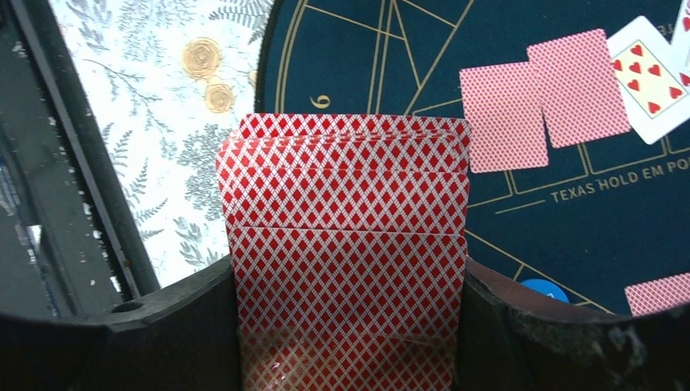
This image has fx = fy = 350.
**Question:** Pixel x=242, y=306 is how far from the camera?
**Answer:** From the lens, pixel x=242, y=306 is about 4.0 inches away.

**Question:** Pixel x=316, y=246 is how far from the camera?
**Answer:** Pixel x=316, y=246 sits 3.7 inches from the camera.

**Question:** How far is pixel x=593, y=54 beyond pixel x=216, y=266 as seen from the camera?
**Answer:** Subtracting the depth of pixel x=216, y=266 from that of pixel x=593, y=54 gives 7.1 inches.

**Question:** Which is nearer to the camera, would you say: pixel x=597, y=175 or pixel x=293, y=131?
**Answer:** Of pixel x=597, y=175 and pixel x=293, y=131, the camera is closer to pixel x=293, y=131.

**Question:** What's the depth to pixel x=321, y=319?
**Answer:** In camera coordinates, pixel x=321, y=319 has a depth of 3.9 inches.

